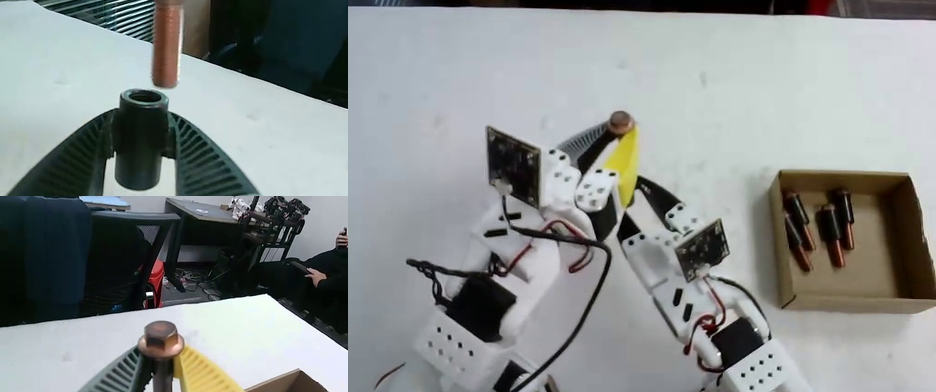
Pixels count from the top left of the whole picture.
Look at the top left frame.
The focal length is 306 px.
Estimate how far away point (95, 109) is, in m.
0.368
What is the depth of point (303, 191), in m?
0.281
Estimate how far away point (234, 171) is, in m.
0.095
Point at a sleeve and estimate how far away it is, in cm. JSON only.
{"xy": [140, 143], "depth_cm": 12.4}
